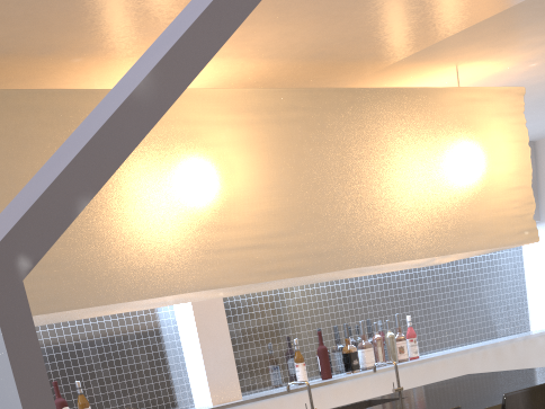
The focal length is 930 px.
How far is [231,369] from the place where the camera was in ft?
11.4

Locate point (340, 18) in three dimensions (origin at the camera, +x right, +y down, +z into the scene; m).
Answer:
(0.15, -0.36, 2.32)

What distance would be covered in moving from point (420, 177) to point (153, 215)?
825mm

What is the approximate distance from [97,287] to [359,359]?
1.96 metres

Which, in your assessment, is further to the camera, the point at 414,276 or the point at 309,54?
the point at 414,276

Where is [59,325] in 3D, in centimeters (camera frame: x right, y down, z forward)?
(-71, 37, 328)

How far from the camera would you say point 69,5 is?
1955mm

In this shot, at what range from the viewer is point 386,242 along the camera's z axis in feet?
8.64

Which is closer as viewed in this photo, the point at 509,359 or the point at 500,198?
the point at 500,198

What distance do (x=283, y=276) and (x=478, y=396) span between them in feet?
2.11

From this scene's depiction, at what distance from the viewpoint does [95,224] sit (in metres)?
2.17

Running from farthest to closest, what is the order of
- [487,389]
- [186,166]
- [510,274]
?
[510,274]
[487,389]
[186,166]

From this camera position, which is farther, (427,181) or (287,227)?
(427,181)

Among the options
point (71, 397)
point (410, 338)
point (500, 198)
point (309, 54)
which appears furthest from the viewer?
point (410, 338)

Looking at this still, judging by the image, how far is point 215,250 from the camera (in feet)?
7.63

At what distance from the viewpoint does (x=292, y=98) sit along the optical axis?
2.54 m

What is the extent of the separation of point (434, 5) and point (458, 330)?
7.38ft

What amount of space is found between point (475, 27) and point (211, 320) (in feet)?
4.49

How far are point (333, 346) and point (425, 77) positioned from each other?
4.17 feet

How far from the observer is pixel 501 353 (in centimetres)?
419

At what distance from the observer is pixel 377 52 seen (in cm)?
265

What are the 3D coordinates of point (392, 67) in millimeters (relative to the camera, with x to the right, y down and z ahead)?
(318, -328, 2818)

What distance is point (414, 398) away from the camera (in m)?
2.85
